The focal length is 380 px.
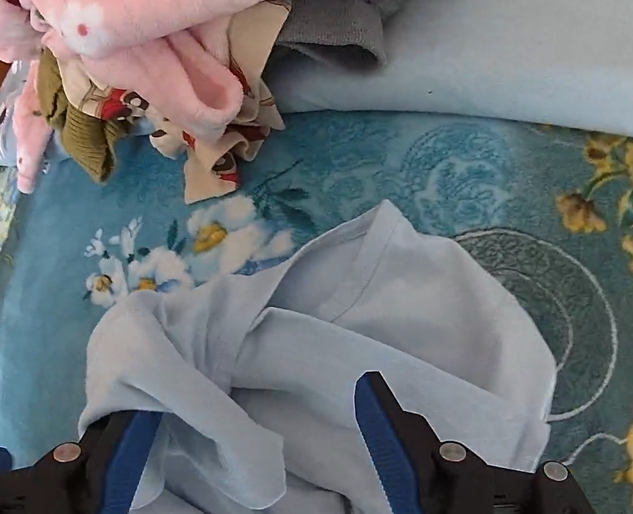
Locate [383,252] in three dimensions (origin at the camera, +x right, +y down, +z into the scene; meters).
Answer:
(0.036, -0.003, 0.201)

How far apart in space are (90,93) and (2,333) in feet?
1.215

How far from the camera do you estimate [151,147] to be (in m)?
0.347

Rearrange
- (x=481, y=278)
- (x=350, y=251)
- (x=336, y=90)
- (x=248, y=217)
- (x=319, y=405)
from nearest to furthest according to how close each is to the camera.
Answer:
(x=319, y=405)
(x=481, y=278)
(x=350, y=251)
(x=336, y=90)
(x=248, y=217)

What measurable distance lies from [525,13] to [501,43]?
39 mm

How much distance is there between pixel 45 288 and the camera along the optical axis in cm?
36.2

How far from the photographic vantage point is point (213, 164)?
26.2 centimetres

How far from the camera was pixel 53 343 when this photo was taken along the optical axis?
329 mm

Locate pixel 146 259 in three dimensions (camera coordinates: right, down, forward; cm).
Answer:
(-14.7, 0.1, 30.4)

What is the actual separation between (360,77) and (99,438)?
23.0cm

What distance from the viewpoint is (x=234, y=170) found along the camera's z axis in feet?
0.883

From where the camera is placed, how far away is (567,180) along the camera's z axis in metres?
0.190

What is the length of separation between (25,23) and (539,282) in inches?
16.13

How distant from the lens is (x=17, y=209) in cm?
46.0

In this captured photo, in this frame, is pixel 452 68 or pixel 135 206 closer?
pixel 452 68

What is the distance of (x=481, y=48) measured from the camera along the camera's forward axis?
18.8 cm

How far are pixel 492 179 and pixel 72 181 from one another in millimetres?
454

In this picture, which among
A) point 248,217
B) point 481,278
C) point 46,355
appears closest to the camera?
point 481,278

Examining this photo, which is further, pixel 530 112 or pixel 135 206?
pixel 135 206

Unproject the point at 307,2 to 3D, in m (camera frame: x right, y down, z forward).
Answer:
(0.001, -0.146, 0.181)

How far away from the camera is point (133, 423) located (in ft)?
0.264

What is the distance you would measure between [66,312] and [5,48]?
0.296 metres

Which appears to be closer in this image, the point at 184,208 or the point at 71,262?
the point at 184,208
